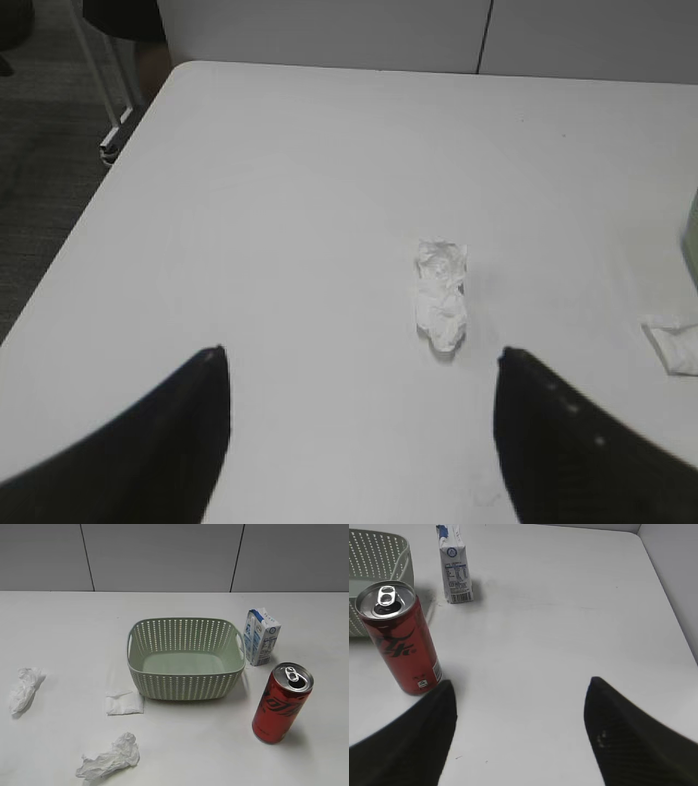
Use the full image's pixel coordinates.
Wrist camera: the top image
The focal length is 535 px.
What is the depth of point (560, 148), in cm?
55.8
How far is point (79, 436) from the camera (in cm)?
33.9
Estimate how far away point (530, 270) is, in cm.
44.3
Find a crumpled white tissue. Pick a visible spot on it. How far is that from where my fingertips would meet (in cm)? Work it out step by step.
Where the fingertips would meet: at (358, 385), depth ≈ 12.0 cm
Crumpled white tissue: at (440, 294), depth ≈ 40.6 cm
Ahead = object depth − fingertip depth = 40.6 − 12.0 = 28.6 cm
Right of the fingertips ≈ 6.7 cm
Down from the fingertips ≈ 0.6 cm
Distance = √(ahead² + right² + down²) = √(28.6² + 6.7² + 0.6²) = 29.4 cm
